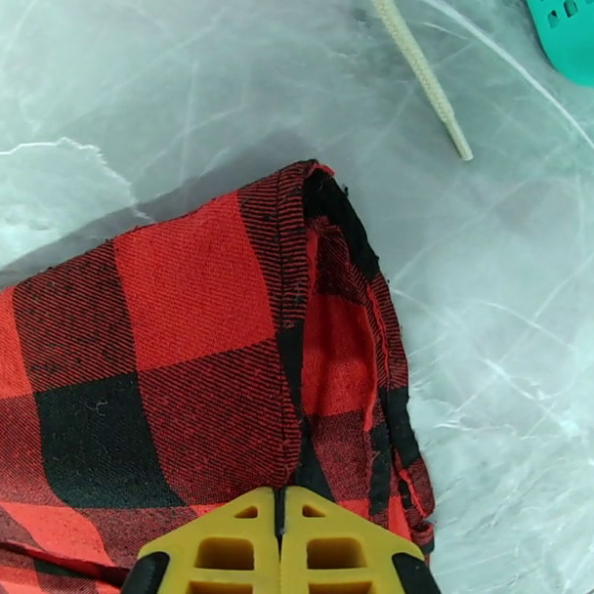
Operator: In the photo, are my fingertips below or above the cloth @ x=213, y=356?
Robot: below
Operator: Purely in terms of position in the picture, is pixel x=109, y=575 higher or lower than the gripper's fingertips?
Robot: lower
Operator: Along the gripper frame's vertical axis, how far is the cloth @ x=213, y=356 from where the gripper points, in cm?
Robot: up 2.6
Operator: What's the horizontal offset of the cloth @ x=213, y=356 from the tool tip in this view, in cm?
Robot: left 1.8
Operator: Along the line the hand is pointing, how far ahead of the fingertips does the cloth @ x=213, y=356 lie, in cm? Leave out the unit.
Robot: 2.5
